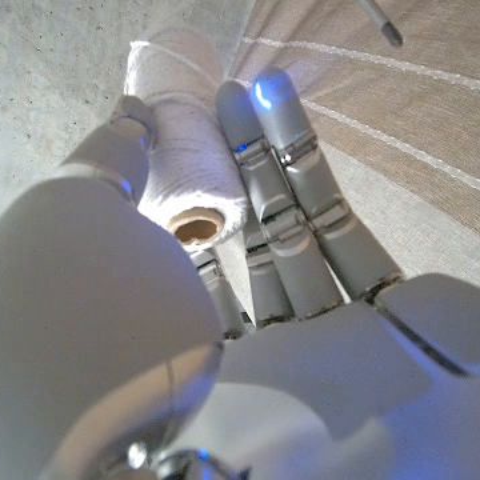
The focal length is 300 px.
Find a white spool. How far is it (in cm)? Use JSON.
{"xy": [194, 202], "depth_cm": 11.1}
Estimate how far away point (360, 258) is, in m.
0.098
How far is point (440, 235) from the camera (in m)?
0.468
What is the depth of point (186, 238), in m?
0.124
